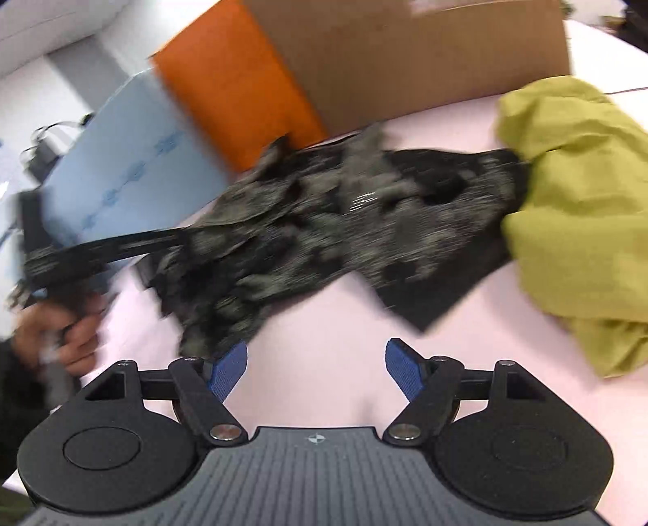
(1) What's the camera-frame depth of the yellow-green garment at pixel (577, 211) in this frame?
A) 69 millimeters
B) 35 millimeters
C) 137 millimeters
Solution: C
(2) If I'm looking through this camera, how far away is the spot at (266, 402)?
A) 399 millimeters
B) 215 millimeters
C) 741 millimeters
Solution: B
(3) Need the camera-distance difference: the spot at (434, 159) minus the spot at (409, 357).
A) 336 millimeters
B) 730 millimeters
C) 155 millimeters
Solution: C
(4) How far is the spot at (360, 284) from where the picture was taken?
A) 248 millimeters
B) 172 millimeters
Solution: A
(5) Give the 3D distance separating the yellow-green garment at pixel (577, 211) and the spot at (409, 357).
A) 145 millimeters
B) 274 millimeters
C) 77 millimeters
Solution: A
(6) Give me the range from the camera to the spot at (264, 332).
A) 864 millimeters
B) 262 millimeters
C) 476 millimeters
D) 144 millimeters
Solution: B
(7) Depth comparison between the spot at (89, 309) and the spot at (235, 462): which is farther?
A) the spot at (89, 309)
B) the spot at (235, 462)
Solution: A
